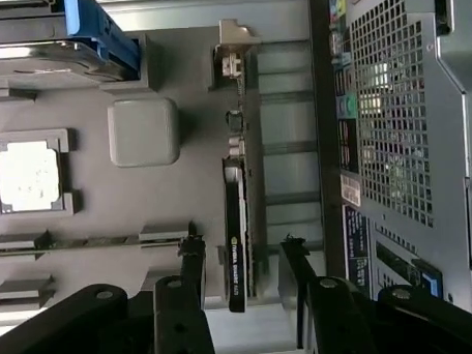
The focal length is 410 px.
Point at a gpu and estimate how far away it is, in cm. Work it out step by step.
Pixel: (235, 219)
Opposite edges: (233, 158), (239, 311)
Apparent span = sqrt((239 - 233)**2 + (311 - 158)**2) = 153 px
Actual span ~ 9.3 cm
Depth = focal length * actual span / apparent span = 410 * 9.3 / 153 = 24.9 cm
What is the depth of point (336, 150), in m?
0.304
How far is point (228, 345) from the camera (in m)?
0.323
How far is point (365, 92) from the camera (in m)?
0.249
